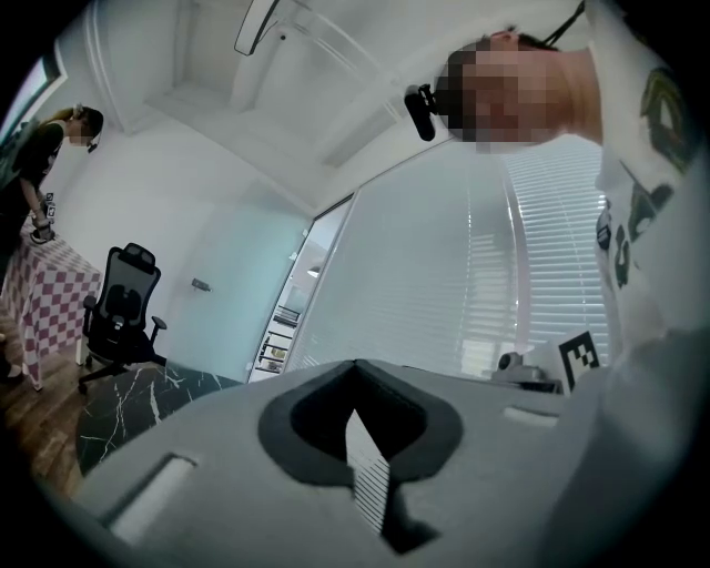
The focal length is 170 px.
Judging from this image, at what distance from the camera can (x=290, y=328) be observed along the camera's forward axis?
237.9 centimetres

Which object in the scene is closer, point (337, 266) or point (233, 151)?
point (337, 266)

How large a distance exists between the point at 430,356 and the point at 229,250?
202.2 cm

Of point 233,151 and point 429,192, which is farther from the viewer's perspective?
point 233,151

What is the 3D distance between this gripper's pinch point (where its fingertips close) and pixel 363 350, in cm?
61.0

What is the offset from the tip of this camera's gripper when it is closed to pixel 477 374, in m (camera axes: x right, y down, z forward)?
(0.323, 0.198, 0.251)

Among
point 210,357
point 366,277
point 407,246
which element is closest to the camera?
point 407,246

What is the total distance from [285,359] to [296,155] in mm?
2724

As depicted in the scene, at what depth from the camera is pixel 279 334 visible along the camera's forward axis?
7.248 ft

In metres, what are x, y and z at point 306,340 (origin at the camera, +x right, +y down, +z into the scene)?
(-0.303, 0.364, 0.993)

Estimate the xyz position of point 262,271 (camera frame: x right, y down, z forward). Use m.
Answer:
(-1.078, -0.124, 1.797)

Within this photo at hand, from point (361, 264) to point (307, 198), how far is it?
6.142 feet

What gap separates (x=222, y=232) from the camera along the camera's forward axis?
1.504 m

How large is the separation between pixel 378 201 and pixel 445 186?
0.493 metres

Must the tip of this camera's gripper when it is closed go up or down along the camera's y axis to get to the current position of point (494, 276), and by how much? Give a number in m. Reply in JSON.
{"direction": "up", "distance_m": 0.069}

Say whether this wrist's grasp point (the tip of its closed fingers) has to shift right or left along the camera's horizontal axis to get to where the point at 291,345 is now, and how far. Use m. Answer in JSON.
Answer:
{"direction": "left", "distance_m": 0.451}

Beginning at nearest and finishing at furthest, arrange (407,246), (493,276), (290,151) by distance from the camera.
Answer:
(493,276) < (407,246) < (290,151)

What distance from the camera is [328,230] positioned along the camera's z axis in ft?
7.434

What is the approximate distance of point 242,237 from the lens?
1645mm

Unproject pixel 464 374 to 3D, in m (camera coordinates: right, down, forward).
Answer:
(0.305, 0.259, 0.385)

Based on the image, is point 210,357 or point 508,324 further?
point 210,357

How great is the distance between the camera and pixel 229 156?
147.3 centimetres

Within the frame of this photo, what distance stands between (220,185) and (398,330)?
2296 millimetres

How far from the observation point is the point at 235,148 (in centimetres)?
153.6

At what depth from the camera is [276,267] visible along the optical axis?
6.259ft

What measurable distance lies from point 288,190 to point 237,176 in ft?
2.262

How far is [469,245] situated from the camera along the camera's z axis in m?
0.529
